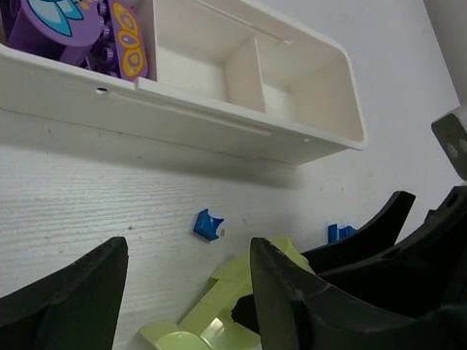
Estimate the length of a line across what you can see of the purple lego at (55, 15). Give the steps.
Physical span ≈ 4.8 cm
Edges: (2, 15), (99, 15)
Span in the image = 99 − 2 = 97 px
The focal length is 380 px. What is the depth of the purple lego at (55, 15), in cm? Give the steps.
Depth = focal length × physical span / span in the image = 380 × 4.8 / 97 = 18.8 cm
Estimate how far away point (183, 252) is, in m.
0.249
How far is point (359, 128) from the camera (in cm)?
30.4
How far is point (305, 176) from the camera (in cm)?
34.5
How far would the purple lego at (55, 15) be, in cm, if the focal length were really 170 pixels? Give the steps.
Depth = focal length × physical span / span in the image = 170 × 4.8 / 97 = 8.4 cm
